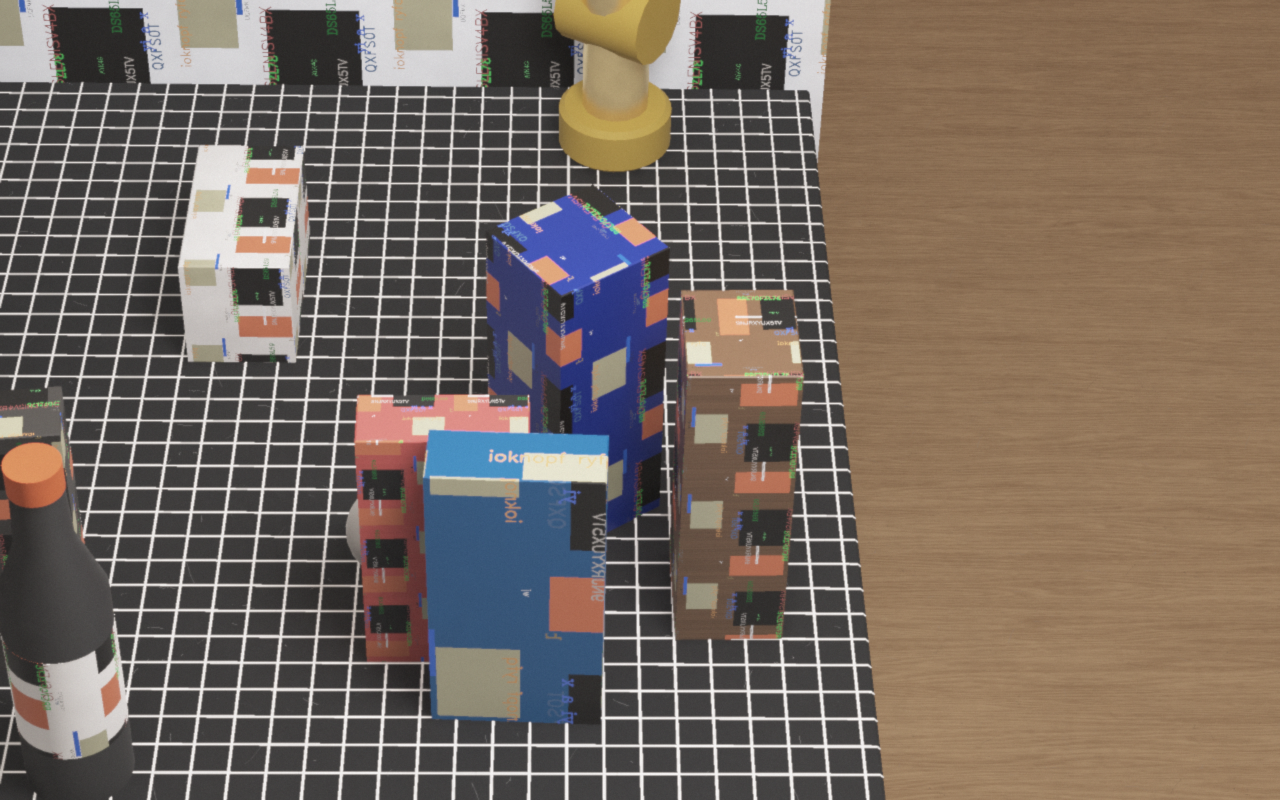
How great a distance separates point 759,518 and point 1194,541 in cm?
157.0

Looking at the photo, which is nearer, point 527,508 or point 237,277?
point 527,508

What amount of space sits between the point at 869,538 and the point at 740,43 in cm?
109.8

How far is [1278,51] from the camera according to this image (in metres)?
3.78

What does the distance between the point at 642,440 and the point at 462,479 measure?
23.4 centimetres

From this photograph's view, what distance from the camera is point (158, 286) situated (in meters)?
1.89

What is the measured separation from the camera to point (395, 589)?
5.244ft

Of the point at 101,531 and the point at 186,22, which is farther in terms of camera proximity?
the point at 186,22

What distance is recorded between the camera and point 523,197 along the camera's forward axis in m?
1.98

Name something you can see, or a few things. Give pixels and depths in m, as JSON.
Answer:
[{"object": "bottle", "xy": [60, 641], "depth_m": 1.465}]

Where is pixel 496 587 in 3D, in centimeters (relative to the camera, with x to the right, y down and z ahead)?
(-7.8, 10.2, 153.4)

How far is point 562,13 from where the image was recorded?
1941mm

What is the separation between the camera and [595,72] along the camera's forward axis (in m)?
1.97

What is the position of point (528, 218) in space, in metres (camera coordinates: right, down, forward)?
(-0.064, -0.105, 1.624)

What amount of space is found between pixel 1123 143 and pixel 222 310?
203.5cm

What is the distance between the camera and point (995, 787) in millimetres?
2795

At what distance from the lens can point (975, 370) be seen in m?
3.27

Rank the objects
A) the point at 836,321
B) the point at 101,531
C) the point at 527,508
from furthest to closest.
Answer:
the point at 836,321
the point at 101,531
the point at 527,508
